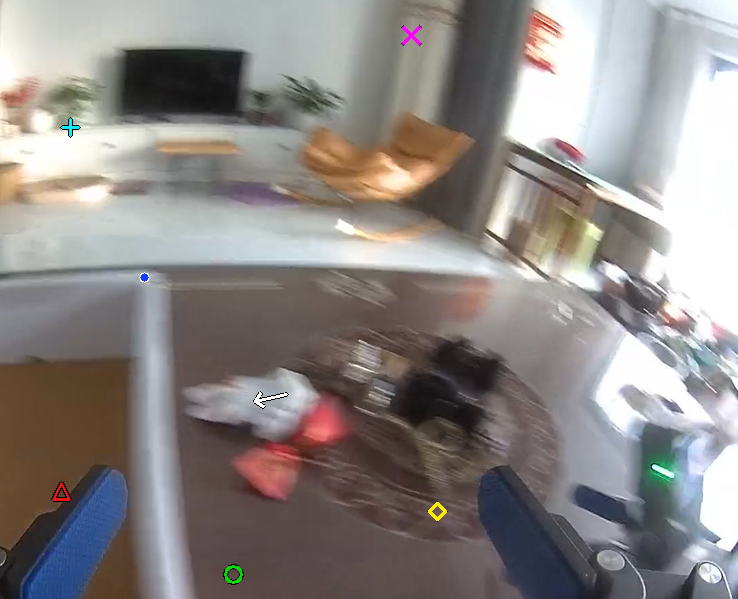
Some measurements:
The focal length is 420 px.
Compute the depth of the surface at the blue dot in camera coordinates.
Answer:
40.1 cm
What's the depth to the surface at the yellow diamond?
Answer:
36.1 cm
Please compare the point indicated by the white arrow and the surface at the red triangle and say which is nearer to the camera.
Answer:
The surface at the red triangle
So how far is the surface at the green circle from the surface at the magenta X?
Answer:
338.4 cm
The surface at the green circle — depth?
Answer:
25.8 cm
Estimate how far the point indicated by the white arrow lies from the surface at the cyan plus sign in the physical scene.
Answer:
298.1 cm
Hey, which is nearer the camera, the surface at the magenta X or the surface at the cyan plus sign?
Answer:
The surface at the cyan plus sign
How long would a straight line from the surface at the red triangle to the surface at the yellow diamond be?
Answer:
34.7 cm
